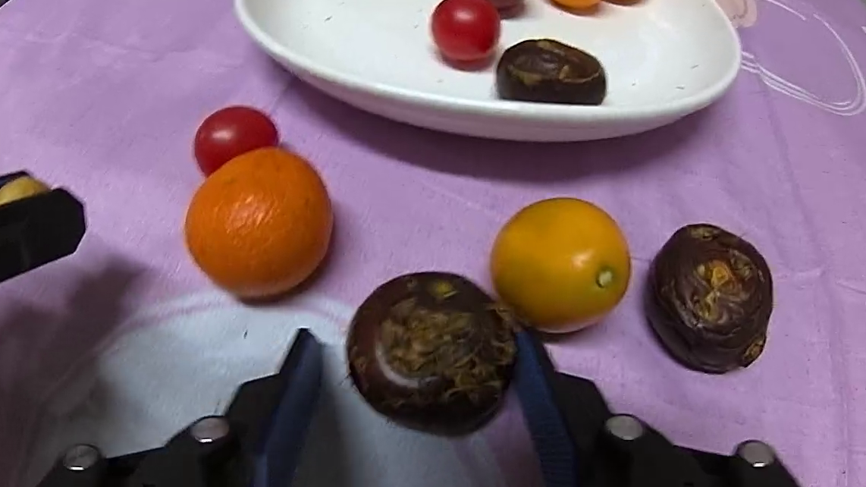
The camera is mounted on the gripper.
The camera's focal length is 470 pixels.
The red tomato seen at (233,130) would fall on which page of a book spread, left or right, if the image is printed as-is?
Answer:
left
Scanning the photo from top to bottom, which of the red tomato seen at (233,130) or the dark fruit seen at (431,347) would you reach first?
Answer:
the red tomato
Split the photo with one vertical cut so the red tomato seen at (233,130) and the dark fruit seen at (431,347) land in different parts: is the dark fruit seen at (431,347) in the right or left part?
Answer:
right
